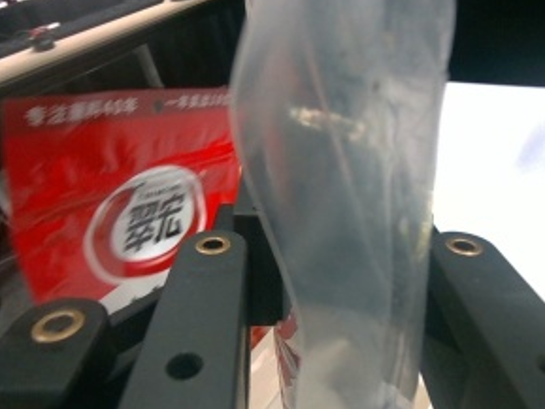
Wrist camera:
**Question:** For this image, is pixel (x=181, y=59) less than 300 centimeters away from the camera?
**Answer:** yes

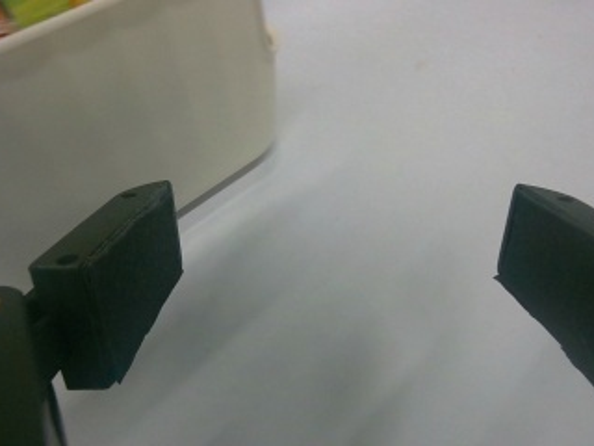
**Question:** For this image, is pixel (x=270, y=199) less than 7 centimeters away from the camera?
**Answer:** no

